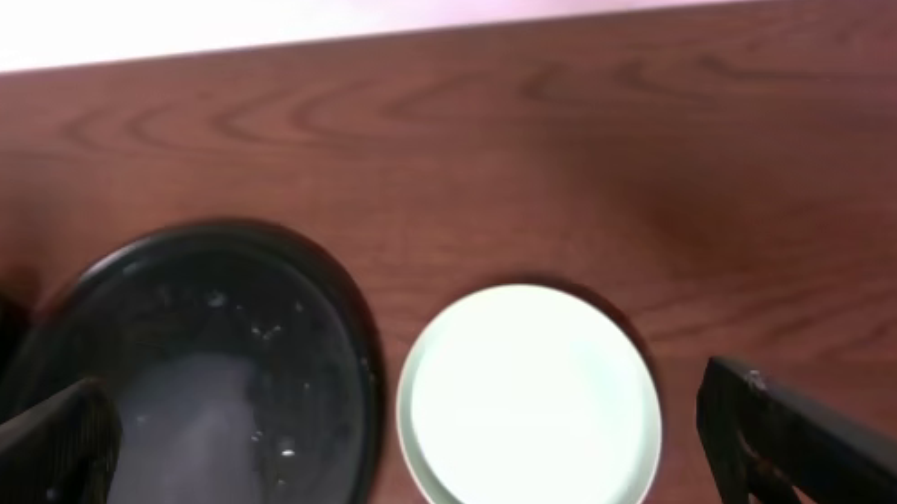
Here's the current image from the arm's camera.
Operator: Quick one: is the pale mint-blue plate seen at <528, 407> leftward of the tool tip?
Robot: no
Operator: In gripper-forward terms, how far away is the pale mint-blue plate from the tips? [centimeters] No need to be exact. Just the number.
Robot: 27
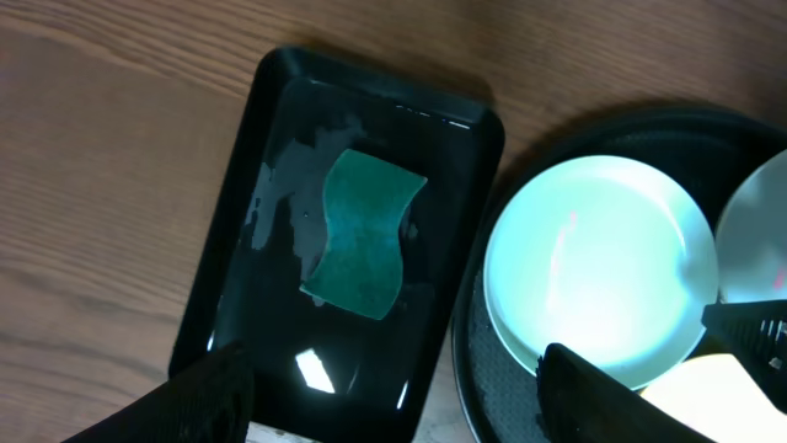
Operator: Quick one: is the small tray seen at <246, 320> leftward of the tool tip?
Robot: yes
Operator: In gripper-forward terms, how far away is the small tray seen at <246, 320> from the tips? [centimeters] No need to be exact. Just the number.
Robot: 19
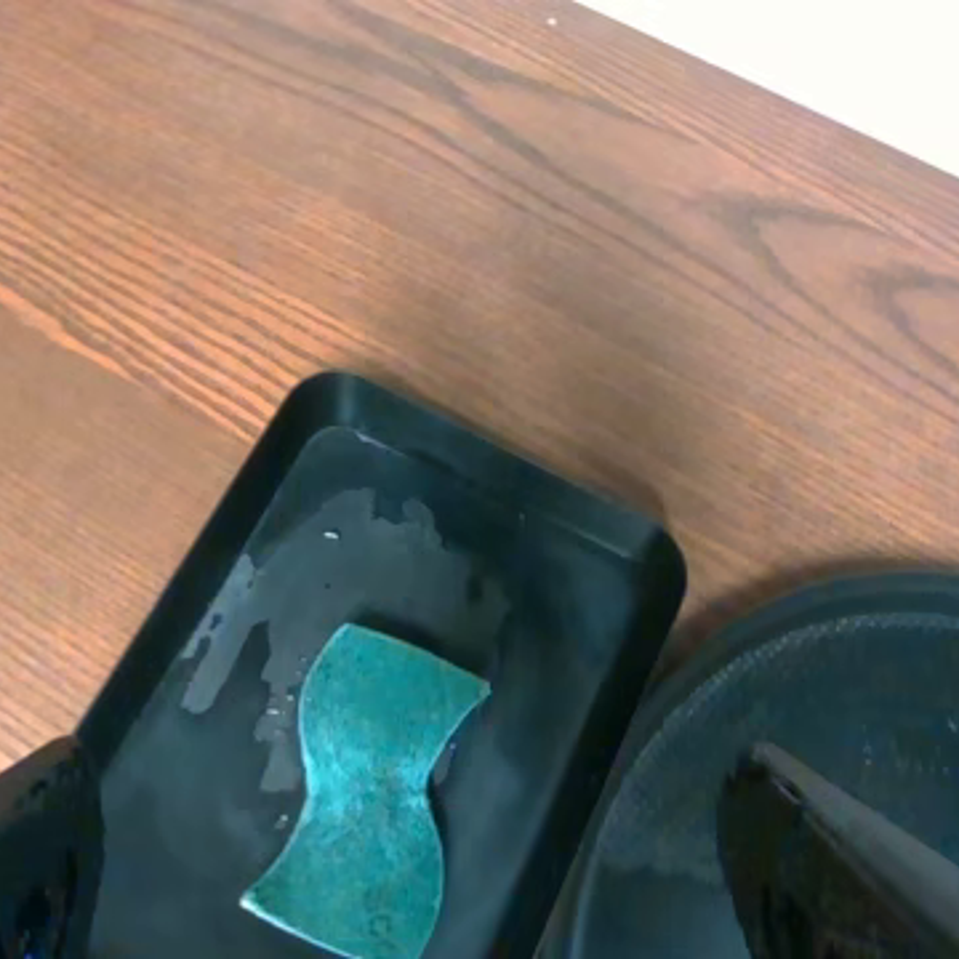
Operator: Quick one: is the small rectangular black tray seen at <595, 576> leftward of the tool tip?
Robot: no
Operator: In gripper-forward terms, how far away is the green sponge seen at <368, 787> from the tips? [centimeters] No need to be exact. Just the number.
Robot: 18
